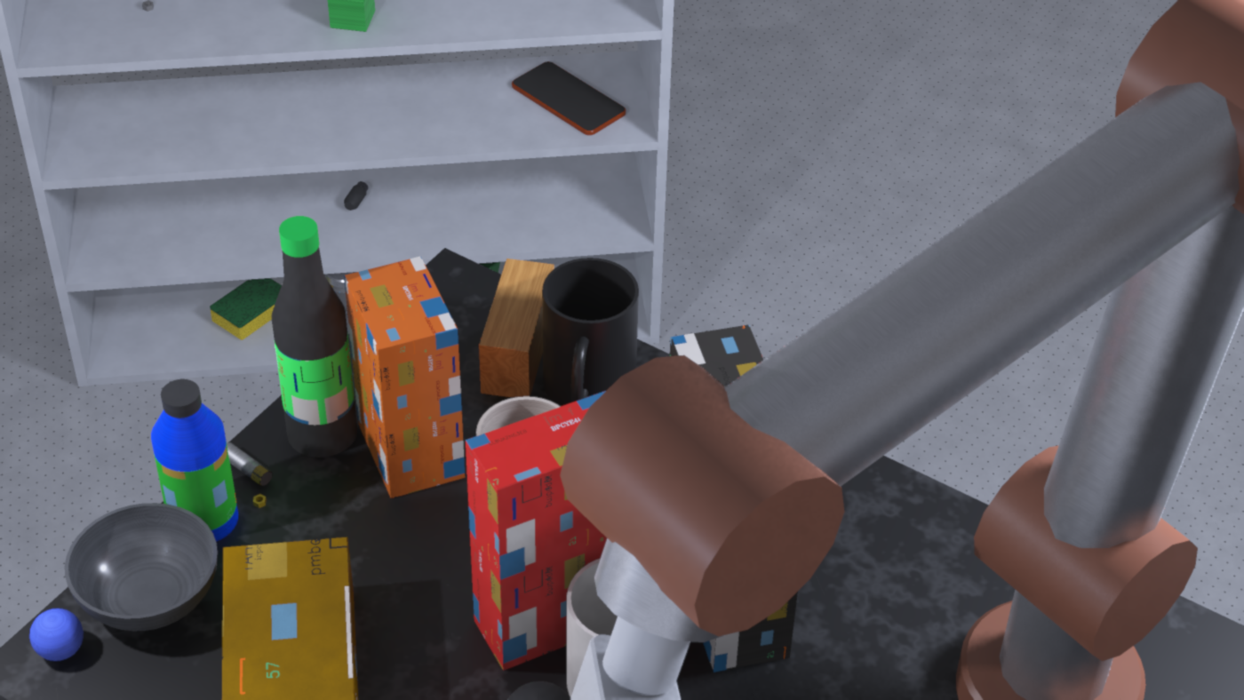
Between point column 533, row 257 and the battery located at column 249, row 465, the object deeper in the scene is point column 533, row 257.
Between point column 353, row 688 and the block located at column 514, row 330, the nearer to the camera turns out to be point column 353, row 688.
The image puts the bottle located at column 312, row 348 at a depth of 1.68 m.
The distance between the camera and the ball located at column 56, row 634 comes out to 1.58 m.
